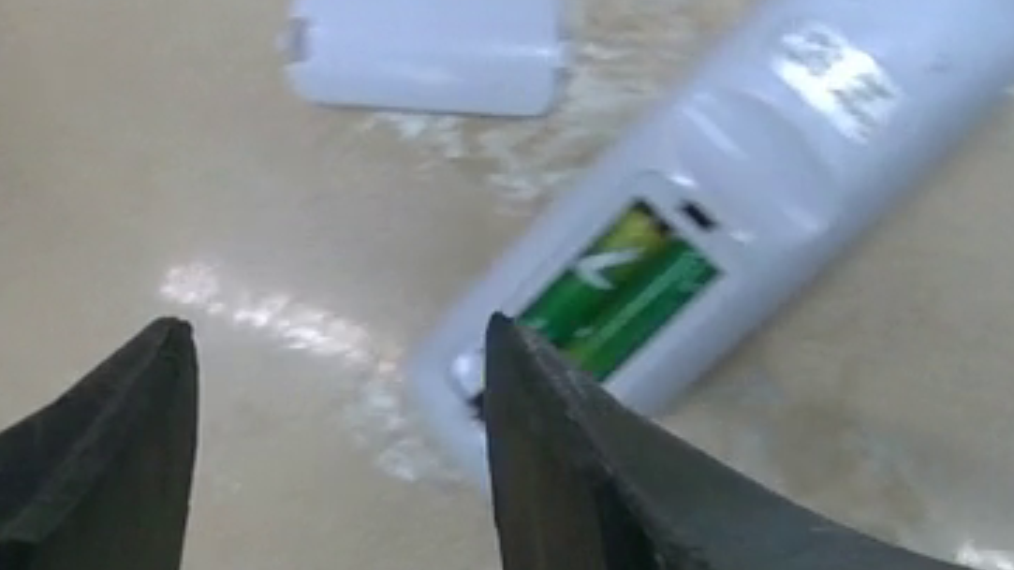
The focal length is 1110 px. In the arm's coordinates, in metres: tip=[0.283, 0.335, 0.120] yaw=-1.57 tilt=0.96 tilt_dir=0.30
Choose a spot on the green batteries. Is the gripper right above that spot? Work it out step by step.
Green batteries: pixel (627, 282)
Going straight down, the gripper lands at: (517, 298)
Error right in the picture ≈ 0.027 m
Error up in the picture ≈ 0.004 m
Picture right, in the arm's axes = (cos(yaw), sin(yaw)) = (cos(-1.57), sin(-1.57)) = (0.001, -1.000)
Picture up, in the arm's axes = (-sin(yaw), cos(yaw)) = (1.000, 0.001)
Move = error right × picture right + error up × picture up = 0.027 × (0.001, -1.000) + 0.004 × (1.000, 0.001) = (0.004, -0.027) m
Target = tip + move = (0.283, 0.335) + (0.004, -0.027) = (0.287, 0.308) m
Length of the move = √(0.004² + (-0.027)²) = 0.027 m
Lined up (within 0.02 m)? 0.027 ≥ 0.02, so no
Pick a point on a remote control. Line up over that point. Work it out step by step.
Remote control: pixel (768, 158)
Going straight down, the gripper lands at: (517, 298)
Error right in the picture ≈ 0.052 m
Error up in the picture ≈ 0.028 m
Picture right, in the arm's axes = (cos(yaw), sin(yaw)) = (cos(-1.57), sin(-1.57)) = (0.001, -1.000)
Picture up, in the arm's axes = (-sin(yaw), cos(yaw)) = (1.000, 0.001)
Move = error right × picture right + error up × picture up = 0.052 × (0.001, -1.000) + 0.028 × (1.000, 0.001) = (0.028, -0.052) m
Target = tip + move = (0.283, 0.335) + (0.028, -0.052) = (0.311, 0.283) m
Length of the move = √(0.028² + (-0.052)²) = 0.059 m
Lined up already (within 0.02 m)? 0.059 ≥ 0.02, so no
